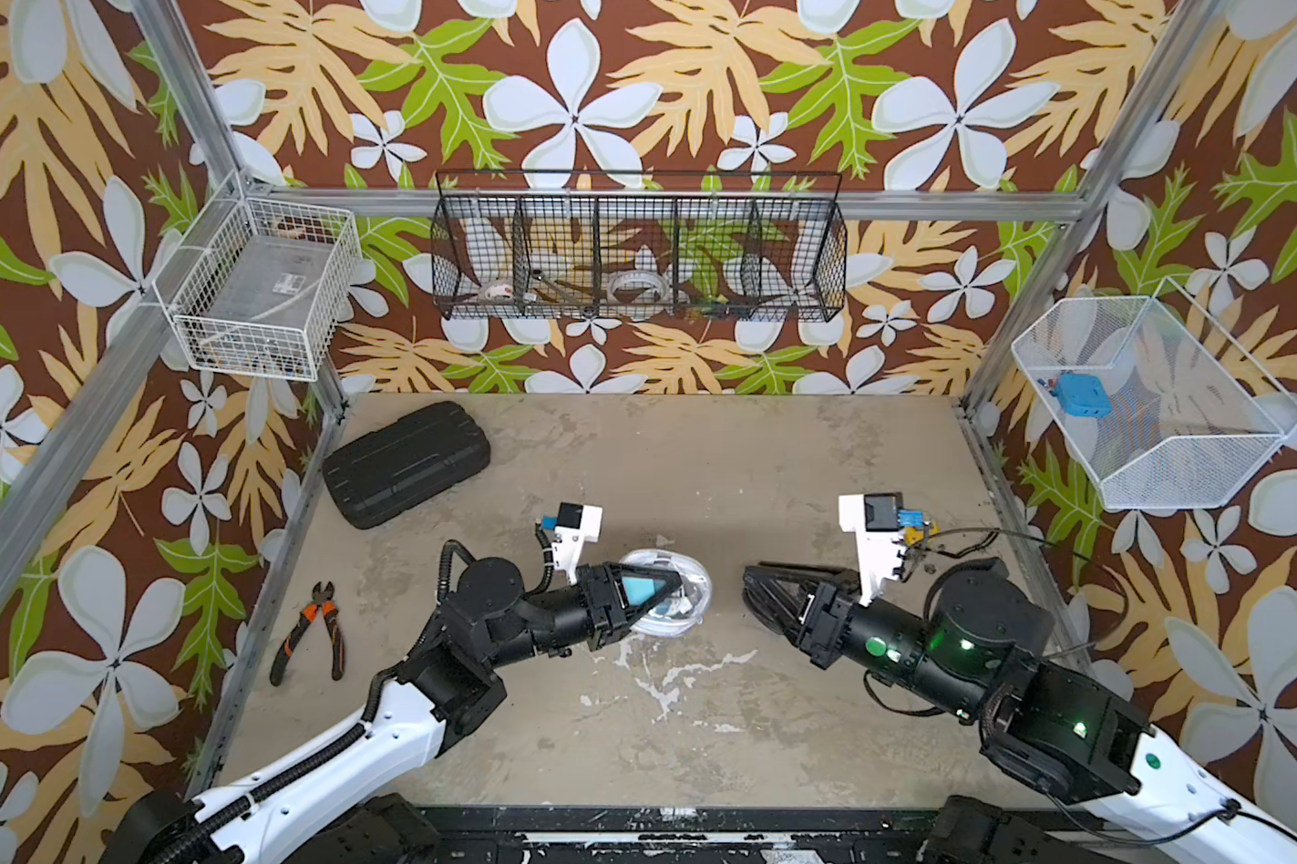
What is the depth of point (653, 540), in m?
1.05
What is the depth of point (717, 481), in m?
1.11
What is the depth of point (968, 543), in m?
1.04
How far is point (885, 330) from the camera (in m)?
1.15
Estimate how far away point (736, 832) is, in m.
0.80
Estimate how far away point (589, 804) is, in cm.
81.2
